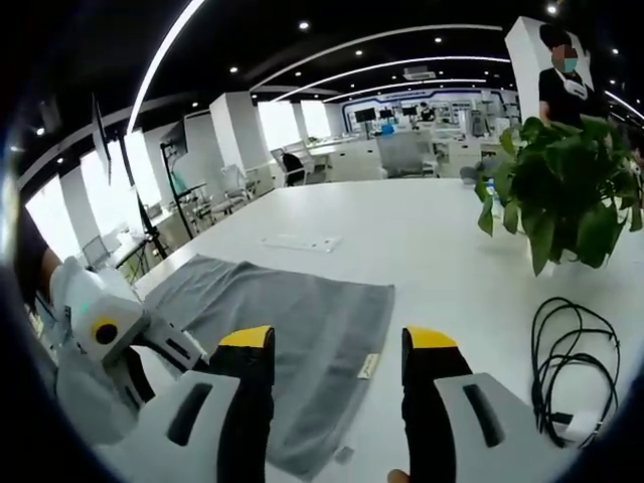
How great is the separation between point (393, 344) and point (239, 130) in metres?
4.799

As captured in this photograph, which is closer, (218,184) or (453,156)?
(453,156)

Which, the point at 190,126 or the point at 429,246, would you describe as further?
the point at 190,126

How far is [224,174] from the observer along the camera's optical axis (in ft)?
10.911

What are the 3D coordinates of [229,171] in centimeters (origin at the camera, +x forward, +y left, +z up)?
(326.3, 177.6, 109.9)

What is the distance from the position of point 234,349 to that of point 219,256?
2.139 feet

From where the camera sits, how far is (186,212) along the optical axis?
2.059m

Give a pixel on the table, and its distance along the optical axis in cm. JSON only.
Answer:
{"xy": [432, 252], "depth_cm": 42.2}

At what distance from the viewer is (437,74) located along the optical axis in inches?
173.68

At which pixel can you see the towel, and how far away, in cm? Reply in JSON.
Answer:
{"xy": [292, 347], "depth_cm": 29.0}

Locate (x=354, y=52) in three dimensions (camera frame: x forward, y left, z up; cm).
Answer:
(328.2, -46.8, 389.1)

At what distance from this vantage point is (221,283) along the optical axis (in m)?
0.479

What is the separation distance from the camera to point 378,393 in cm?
20.0

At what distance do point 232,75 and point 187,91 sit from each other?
38.77 inches

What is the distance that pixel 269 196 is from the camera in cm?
120.0

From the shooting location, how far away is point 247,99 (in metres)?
3.858

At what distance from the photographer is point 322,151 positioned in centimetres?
311.7

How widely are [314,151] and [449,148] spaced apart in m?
2.123

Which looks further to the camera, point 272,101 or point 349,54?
point 272,101
